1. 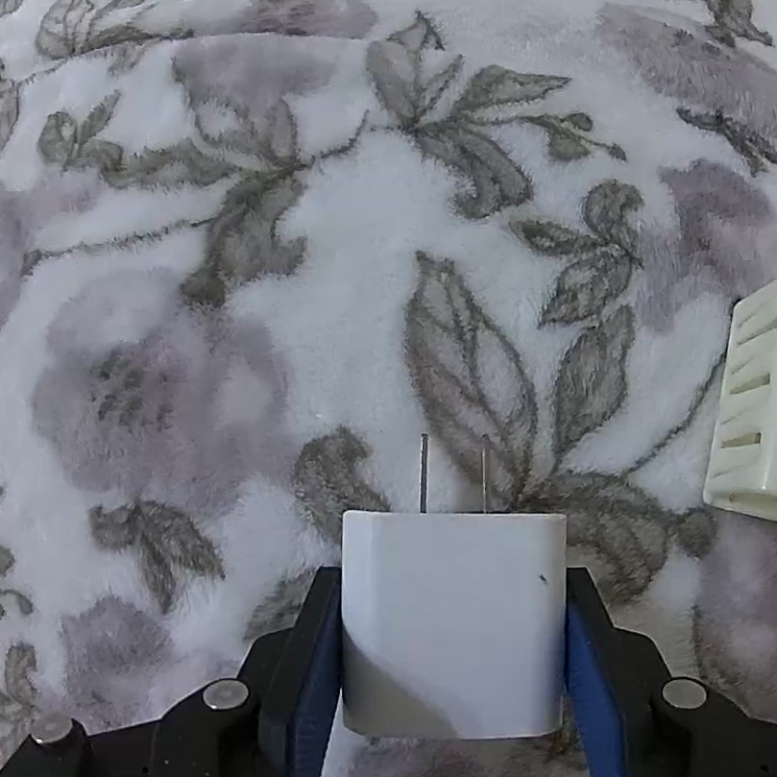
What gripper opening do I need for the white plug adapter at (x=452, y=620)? Approximately 3.9 cm.
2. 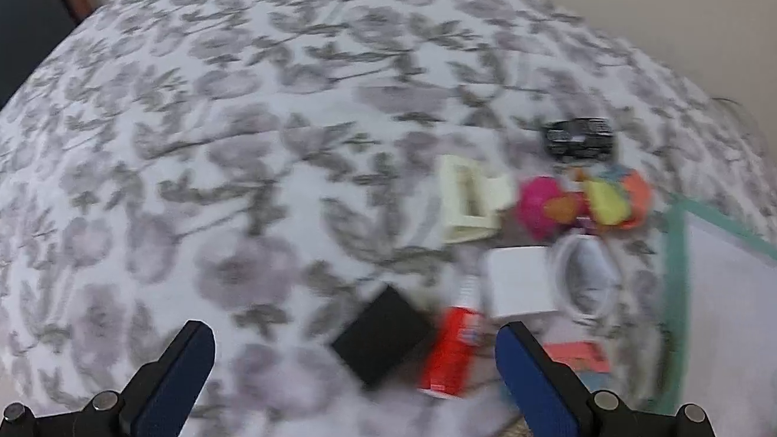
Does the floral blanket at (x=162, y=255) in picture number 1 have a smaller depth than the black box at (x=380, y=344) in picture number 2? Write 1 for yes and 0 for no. 1
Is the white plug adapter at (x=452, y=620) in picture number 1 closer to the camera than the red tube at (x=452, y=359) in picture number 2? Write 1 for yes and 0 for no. 1
